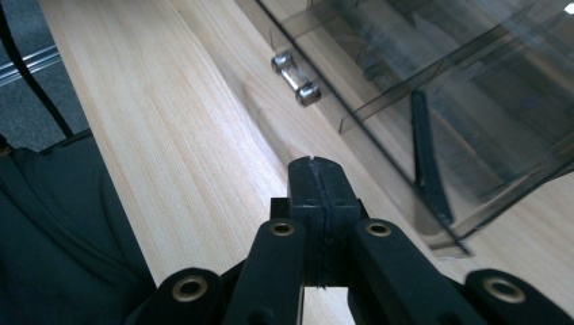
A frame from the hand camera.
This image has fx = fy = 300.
**Question:** Measure how far the small metal handle at (295, 80) and the point at (563, 115) are from each other. A rough figure will do.
**Answer:** 232 mm

**Question:** distance from camera to the thin black strip at (427, 156)? A rough figure will do.
**Answer:** 149 mm

**Question:** What depth does the camera see the small metal handle at (295, 80) at? A rough figure will do.
**Answer:** 160 mm

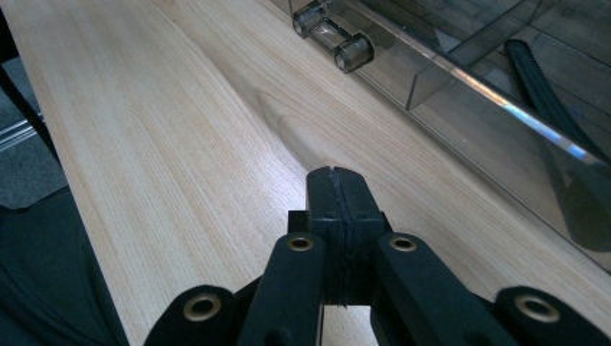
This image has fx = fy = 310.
**Question:** Measure how far the point at (59, 242) and the two-knob handle at (332, 39) are from each other. A rough figure will do.
**Answer:** 272 mm

**Question:** distance from camera to the thin black toothed strip at (548, 92)? A rough figure will do.
**Answer:** 104 mm

**Question:** What depth does the camera see the two-knob handle at (332, 39) at? A rough figure will do.
**Answer:** 113 mm

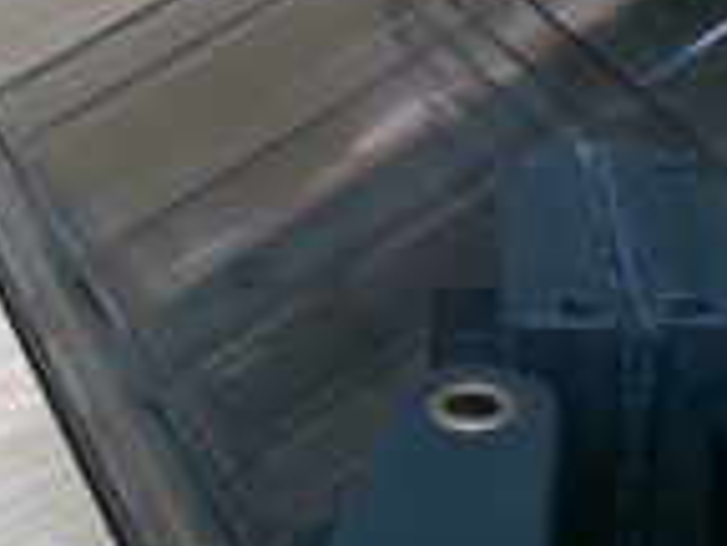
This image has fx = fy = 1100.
**Question:** Measure how far the point at (527, 422) and the point at (648, 336) are from each other. A rough figure will do.
**Answer:** 14 mm

**Question:** distance from camera to the point at (684, 391)? A rough figure will do.
**Answer:** 80 mm

**Question:** What depth does the camera see the point at (527, 422) at? A rough figure will do.
**Answer:** 71 mm

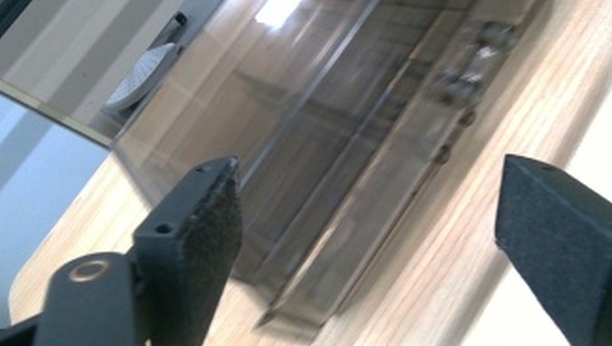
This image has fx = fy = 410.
**Question:** Measure how far the point at (63, 168) and the point at (64, 168) are from each other. A rough figure will do.
**Answer:** 6 mm

**Question:** distance from camera to the point at (63, 168)? A rough figure will do.
**Answer:** 1317 mm

**Question:** What depth does the camera see the point at (552, 252) at? A rough figure will do.
**Answer:** 80 mm

